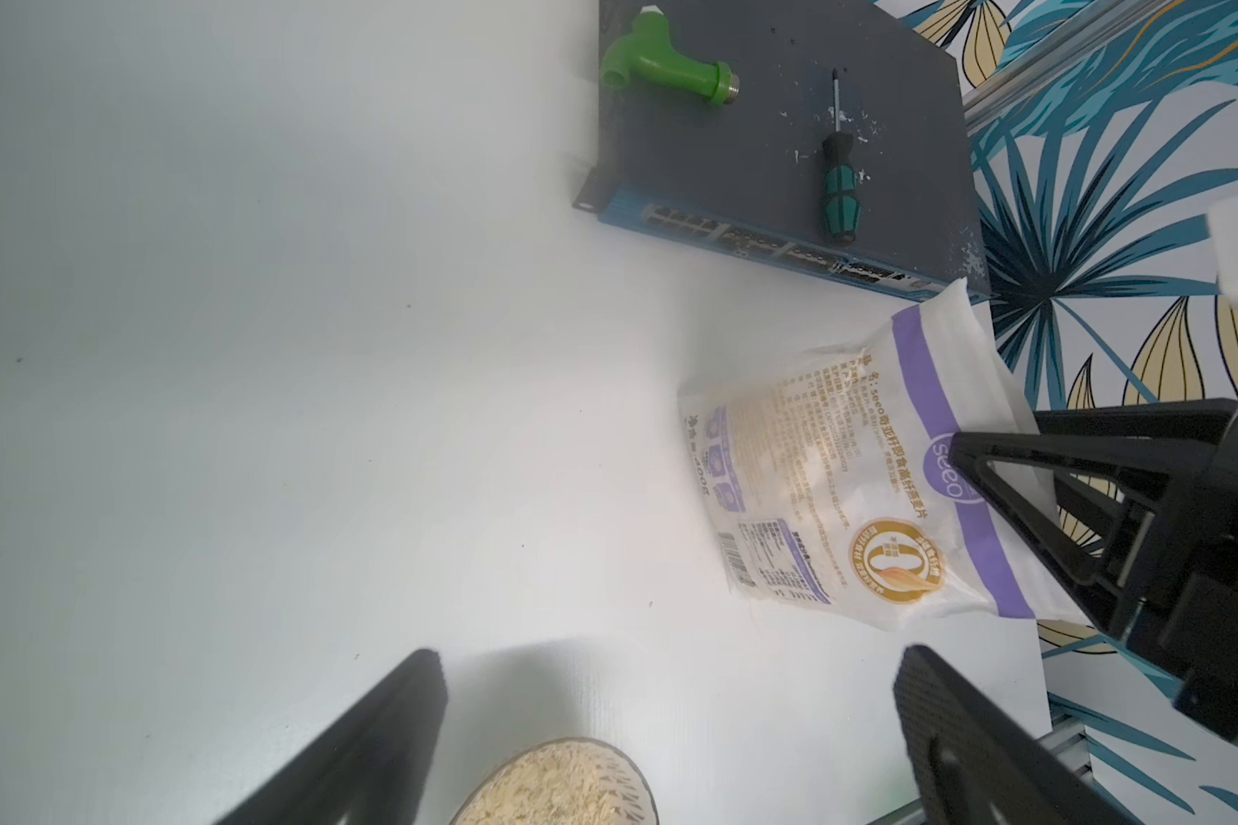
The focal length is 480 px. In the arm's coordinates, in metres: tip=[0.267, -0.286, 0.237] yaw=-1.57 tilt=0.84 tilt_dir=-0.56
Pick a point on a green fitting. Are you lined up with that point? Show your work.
Green fitting: pixel (643, 51)
Going straight down, the gripper lands at: (474, 560)
Error right in the image ≈ 0.073 m
Error up in the image ≈ 0.313 m
Image right, in the arm's axes = (cos(yaw), sin(yaw)) = (cos(-1.57), sin(-1.57)) = (0.001, -1.000)
Image up, in the arm's axes = (-sin(yaw), cos(yaw)) = (1.000, 0.001)
Move = error right · image right + error up · image up = 0.073 · (0.001, -1.000) + 0.313 · (1.000, 0.001) = (0.313, -0.073) m
New position = tip + move = (0.267, -0.286) + (0.313, -0.073) = (0.580, -0.359) m
Distance to move = √(0.313² + (-0.073)²) = 0.321 m
Lined up (within 0.02 m)? 0.321 ≥ 0.02, so no
